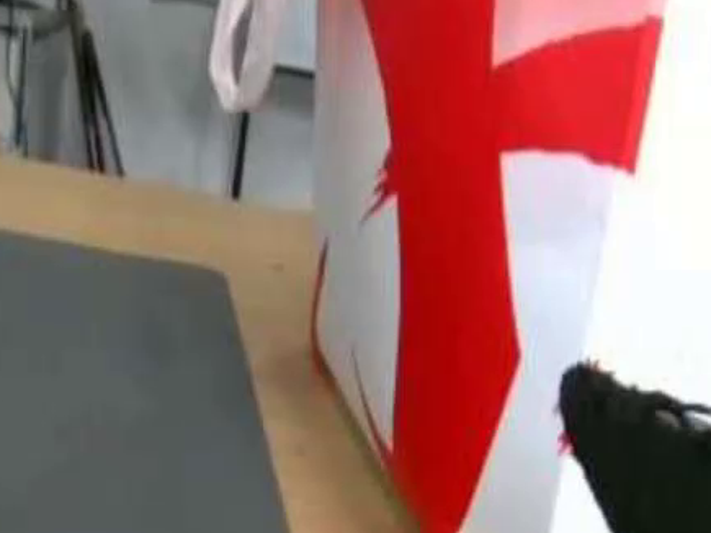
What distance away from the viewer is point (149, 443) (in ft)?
1.190

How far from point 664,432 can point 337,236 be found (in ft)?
0.898

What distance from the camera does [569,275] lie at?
251 millimetres

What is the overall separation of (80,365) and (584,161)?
273 mm

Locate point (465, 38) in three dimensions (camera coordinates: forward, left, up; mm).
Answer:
(280, -34, 55)

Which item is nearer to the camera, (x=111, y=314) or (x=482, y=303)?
(x=482, y=303)

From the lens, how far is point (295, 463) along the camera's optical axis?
38.3 cm

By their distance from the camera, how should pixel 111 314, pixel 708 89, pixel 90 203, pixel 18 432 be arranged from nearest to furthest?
pixel 708 89, pixel 18 432, pixel 111 314, pixel 90 203

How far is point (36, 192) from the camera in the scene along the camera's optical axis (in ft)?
2.245

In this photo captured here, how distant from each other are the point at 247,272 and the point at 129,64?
8.179 ft

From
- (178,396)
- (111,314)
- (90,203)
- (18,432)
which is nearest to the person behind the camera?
(18,432)

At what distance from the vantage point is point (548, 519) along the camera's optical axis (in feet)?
0.840

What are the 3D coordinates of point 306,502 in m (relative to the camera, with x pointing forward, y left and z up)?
(0.356, 0.023, -0.080)

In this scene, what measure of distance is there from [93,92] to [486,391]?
253.4cm

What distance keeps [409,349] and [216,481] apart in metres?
0.102

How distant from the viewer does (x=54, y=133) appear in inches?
103.62

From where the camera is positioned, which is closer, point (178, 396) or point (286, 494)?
point (286, 494)

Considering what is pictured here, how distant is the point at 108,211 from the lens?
67.9 centimetres

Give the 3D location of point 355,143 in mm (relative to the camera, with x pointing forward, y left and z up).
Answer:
(352, 2, 39)

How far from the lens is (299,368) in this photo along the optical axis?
0.491 meters

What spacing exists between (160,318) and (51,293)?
7.3cm

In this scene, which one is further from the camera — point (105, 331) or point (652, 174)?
point (105, 331)

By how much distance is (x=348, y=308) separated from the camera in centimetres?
37.1
